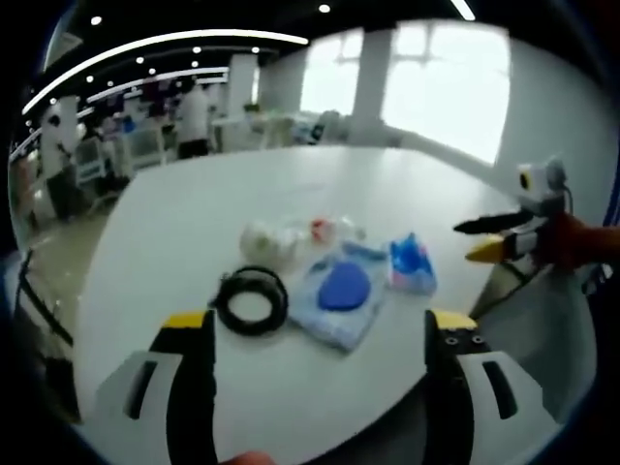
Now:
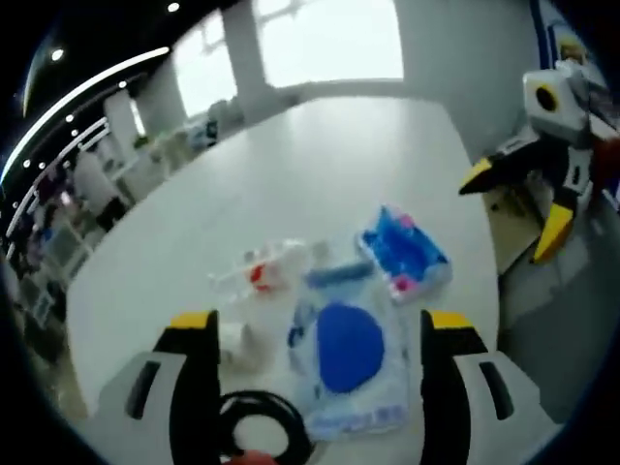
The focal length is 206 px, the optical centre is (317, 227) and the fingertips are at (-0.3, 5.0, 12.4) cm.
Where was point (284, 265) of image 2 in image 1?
[335, 230]
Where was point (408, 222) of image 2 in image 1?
[423, 250]
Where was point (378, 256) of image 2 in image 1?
[392, 255]
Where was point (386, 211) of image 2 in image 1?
[412, 236]
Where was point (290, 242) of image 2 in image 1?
[345, 220]
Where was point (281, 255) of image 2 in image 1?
[337, 222]
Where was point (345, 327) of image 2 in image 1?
[349, 277]
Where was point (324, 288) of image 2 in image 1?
[350, 254]
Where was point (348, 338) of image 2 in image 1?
[347, 282]
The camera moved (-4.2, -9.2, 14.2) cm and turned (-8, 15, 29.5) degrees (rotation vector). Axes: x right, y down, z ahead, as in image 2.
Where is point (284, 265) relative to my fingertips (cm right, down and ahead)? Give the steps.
Same point in image 1: (335, 230)
Lens distortion: small
Corrected for the turn = (335, 230) rotated by (8, -15, -29.5) degrees = (275, 206)
Shift in y = 206 - 265 = -59 px
Pixels from centre = 206 - 227 = -21 px
Depth = (focal length * move down - pixels from centre * move ahead) / shift = (206 * (-9.2) - (-21) * 14.2) / (-59) = (-1895.2 - (-298.2)) / (-59) = -1597 / (-59) = 27.1 cm
Right of the camera = (x - centre x) * depth / focal length = (284 - 317) * 27.1 / 206 = -4.3 cm
Down from the camera = (y - centre y) * depth / focal length = (265 - 227) * 27.1 / 206 = 5.0 cm
Offset = (right, down, depth) - fingertips = (-4.3, 5.0, 27.1) - (-0.3, 5.0, 12.4) = (-4.0, 0.0, 14.7) cm
Would closing now pinch that exact spot? no
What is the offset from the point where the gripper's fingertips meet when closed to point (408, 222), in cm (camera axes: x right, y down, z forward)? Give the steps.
Same point in image 1: (423, 250)
Lens distortion: too large to triangulate
Estimated depth ≈ 31.5 cm
Right of the camera ≈ 14.9 cm
Down from the camera ≈ -0.8 cm
Offset = (right, down, depth) - fingertips = (14.9, -0.8, 31.5) - (-0.3, 5.0, 12.4) = (15.2, -5.8, 19.1) cm
Would closing now pinch that exact spot? no
